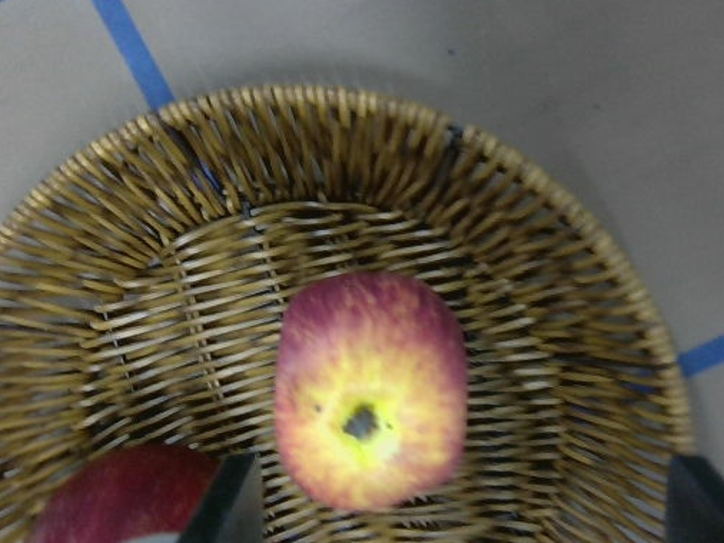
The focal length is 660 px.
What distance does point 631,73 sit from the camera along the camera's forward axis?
0.226m

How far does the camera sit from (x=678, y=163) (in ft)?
0.755

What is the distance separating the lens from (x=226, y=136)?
0.688 feet

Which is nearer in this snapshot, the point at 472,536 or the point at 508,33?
the point at 508,33

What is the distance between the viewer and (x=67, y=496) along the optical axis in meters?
0.220

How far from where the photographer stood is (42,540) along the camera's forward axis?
8.31 inches

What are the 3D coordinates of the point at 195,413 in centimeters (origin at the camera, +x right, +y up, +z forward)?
(-6.2, -5.3, 25.4)

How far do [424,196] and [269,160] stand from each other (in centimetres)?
5.3

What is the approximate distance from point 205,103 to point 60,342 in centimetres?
10.9

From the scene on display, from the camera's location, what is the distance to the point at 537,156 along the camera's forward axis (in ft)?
0.767

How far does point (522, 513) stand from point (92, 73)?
22.6 cm

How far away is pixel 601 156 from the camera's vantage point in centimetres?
23.2

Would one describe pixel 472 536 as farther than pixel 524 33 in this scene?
Yes

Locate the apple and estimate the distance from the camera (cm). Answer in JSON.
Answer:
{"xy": [369, 390], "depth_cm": 17.9}

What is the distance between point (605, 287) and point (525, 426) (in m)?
0.067

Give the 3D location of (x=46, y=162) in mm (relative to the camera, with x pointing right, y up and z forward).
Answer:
(-115, 40, 247)

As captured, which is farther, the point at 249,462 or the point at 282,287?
the point at 282,287

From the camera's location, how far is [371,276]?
0.640 ft
